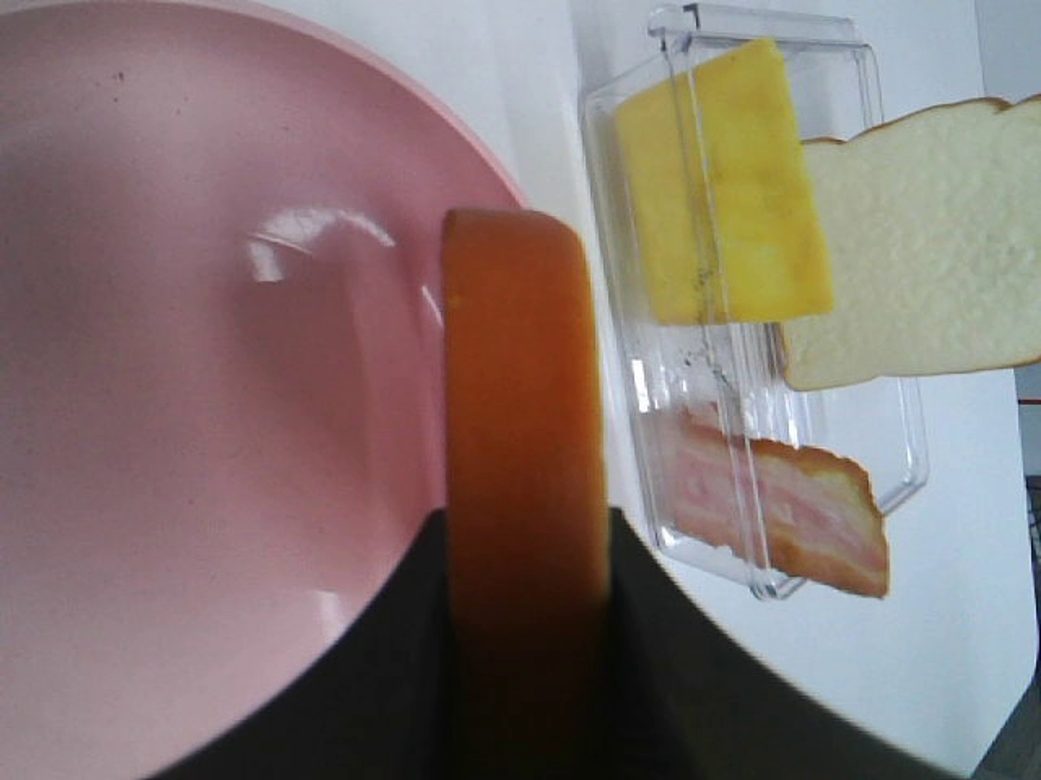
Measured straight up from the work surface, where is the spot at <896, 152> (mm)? 65 mm.
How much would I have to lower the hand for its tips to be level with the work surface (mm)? 109 mm.
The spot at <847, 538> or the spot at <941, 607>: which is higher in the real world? The spot at <847, 538>.
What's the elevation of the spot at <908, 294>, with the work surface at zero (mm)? 63 mm.
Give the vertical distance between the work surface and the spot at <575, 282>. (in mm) 136 mm.
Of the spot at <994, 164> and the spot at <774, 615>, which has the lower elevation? The spot at <774, 615>.
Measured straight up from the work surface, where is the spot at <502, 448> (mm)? 135 mm.
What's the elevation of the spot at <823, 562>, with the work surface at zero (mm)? 78 mm.
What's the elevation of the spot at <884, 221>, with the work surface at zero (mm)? 58 mm.
